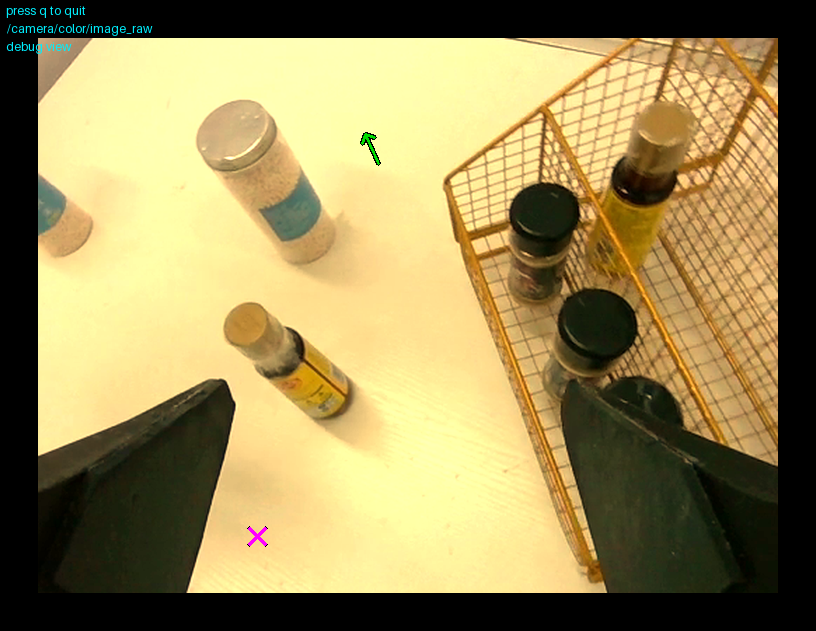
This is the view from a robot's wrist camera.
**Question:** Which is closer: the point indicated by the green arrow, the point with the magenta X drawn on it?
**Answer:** the point with the magenta X drawn on it

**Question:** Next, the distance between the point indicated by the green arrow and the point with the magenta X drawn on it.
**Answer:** 38.9 centimeters

